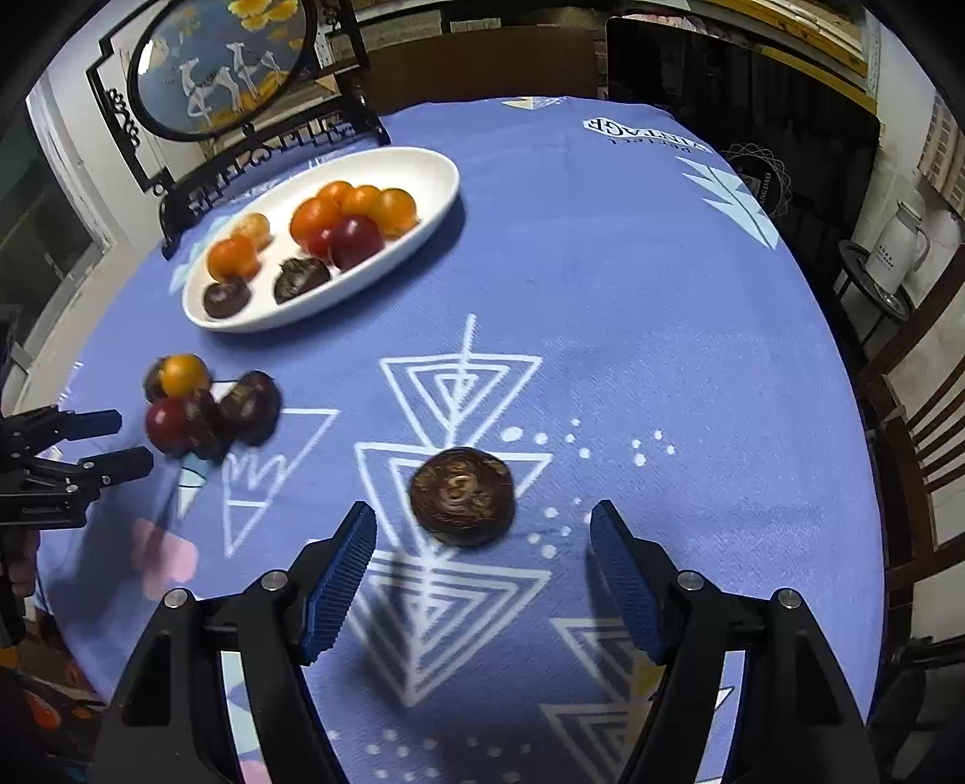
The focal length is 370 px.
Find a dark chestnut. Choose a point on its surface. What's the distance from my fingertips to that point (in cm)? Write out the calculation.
Where the fingertips would meet: at (487, 512), depth ≈ 12.9 cm
Dark chestnut: at (460, 494), depth ≈ 13.5 cm
Ahead = object depth − fingertip depth = 13.5 − 12.9 = 0.6 cm
Right of the fingertips ≈ -1.0 cm
Down from the fingertips ≈ -0.6 cm
Distance = √(ahead² + right² + down²) = √(0.6² + (-1.0)² + (-0.6)²) = 1.3 cm
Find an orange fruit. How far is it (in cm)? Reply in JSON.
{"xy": [360, 202], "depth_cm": 24.5}
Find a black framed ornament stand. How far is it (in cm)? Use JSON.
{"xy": [339, 118], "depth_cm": 40.4}
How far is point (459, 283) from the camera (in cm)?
22.3
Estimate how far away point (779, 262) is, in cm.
19.3
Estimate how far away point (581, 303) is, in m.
0.201
